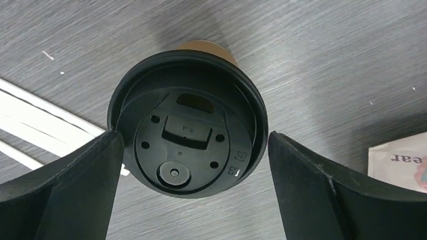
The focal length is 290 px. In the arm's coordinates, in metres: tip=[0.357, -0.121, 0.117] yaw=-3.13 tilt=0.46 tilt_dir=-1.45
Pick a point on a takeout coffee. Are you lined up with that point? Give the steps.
Takeout coffee: at (187, 96)
Spot straight below the gripper: (195, 137)
Gap right in the image ≈ -0.004 m
Gap up in the image ≈ 0.022 m
Image right, in the arm's axes = (cos(yaw), sin(yaw)) = (cos(-3.13), sin(-3.13)) = (-1.000, -0.012)
Image up, in the arm's axes = (-sin(yaw), cos(yaw)) = (0.012, -1.000)
Move = gap right × image right + gap up × image up = -0.004 × (-1.000, -0.012) + 0.022 × (0.012, -1.000) = (0.004, -0.022) m
New position = tip + move = (0.357, -0.121) + (0.004, -0.022) = (0.361, -0.143) m
Distance to move = √(0.004² + (-0.022)²) = 0.022 m
Lined up (within 0.02 m)? 0.022 ≥ 0.02, so no
